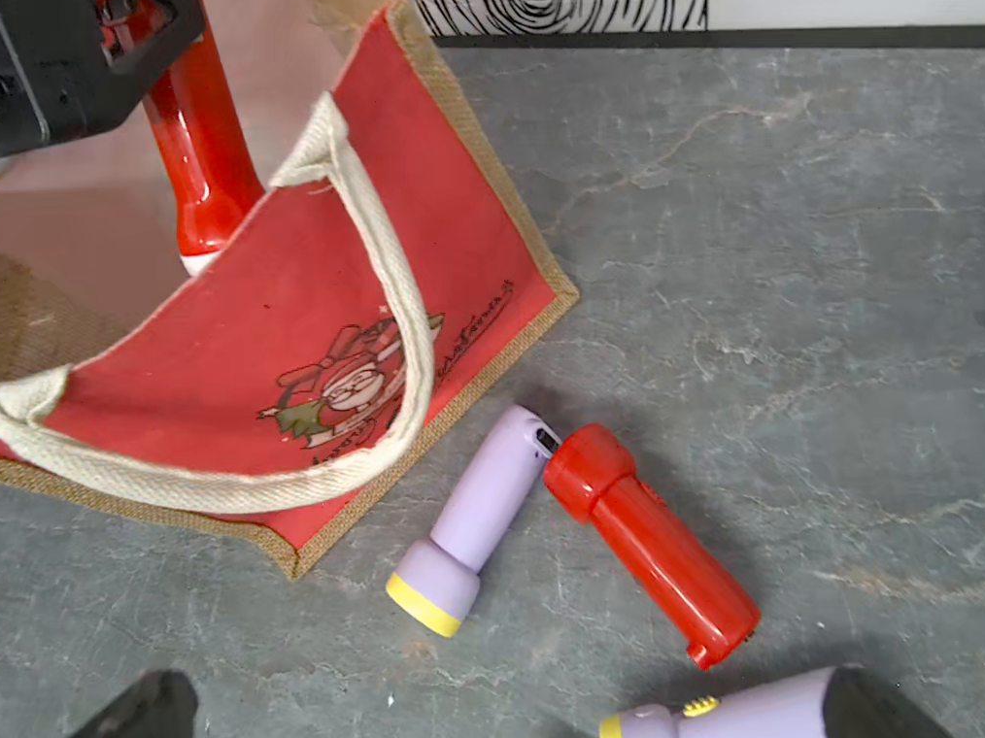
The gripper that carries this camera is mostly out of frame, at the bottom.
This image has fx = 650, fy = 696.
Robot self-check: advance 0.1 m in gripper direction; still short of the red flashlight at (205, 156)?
Yep
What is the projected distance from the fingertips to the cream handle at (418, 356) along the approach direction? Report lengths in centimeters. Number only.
18.0
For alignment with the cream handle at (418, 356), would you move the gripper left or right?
left
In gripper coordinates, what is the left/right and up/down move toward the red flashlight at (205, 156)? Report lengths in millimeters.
left 138; up 24
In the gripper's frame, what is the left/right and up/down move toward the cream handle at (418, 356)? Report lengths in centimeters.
left 4.2; down 4.4
